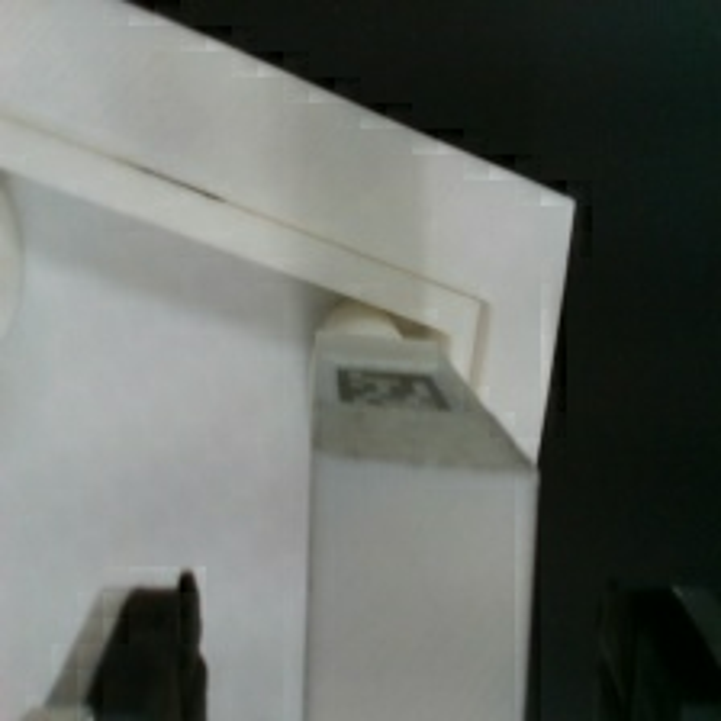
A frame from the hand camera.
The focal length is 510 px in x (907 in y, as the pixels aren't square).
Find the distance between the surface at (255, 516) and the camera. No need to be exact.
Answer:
Somewhere near 16 cm.
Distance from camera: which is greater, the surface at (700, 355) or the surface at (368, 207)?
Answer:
It's the surface at (700, 355).
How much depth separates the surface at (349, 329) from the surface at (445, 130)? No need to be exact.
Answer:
Close to 2 cm.
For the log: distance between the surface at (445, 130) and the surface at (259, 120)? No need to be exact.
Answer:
Around 6 cm, point to point.
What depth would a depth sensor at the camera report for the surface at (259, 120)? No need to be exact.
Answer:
The surface at (259, 120) sits about 12 cm away.
